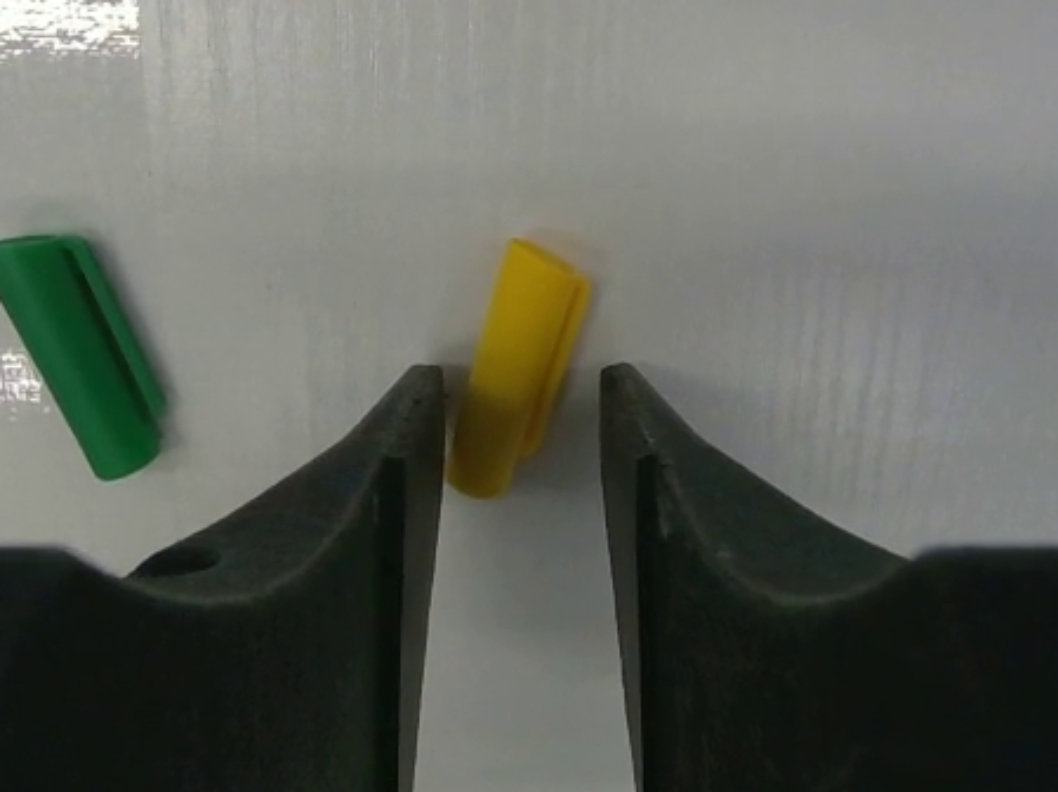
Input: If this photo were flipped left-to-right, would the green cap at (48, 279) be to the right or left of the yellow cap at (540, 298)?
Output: Right.
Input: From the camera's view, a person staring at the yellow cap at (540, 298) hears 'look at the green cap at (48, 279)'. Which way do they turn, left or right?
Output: Left.
